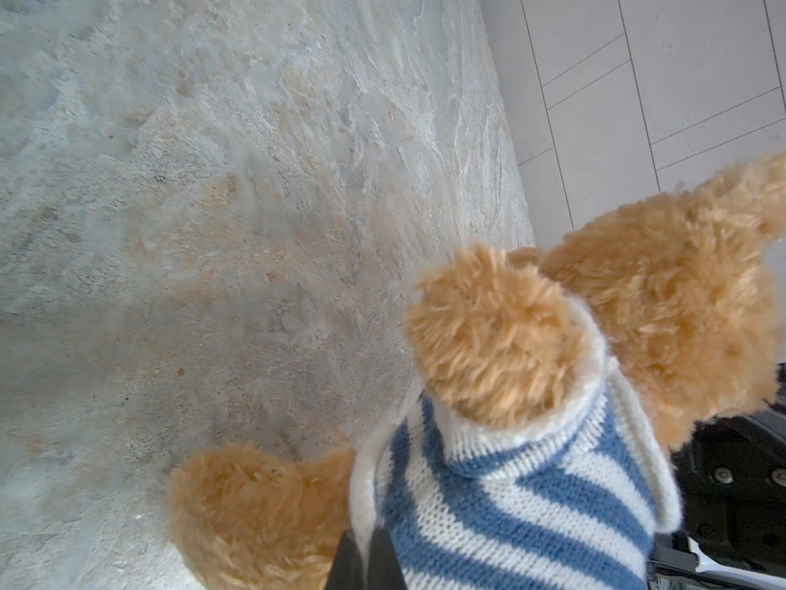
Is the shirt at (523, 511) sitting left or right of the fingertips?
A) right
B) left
A)
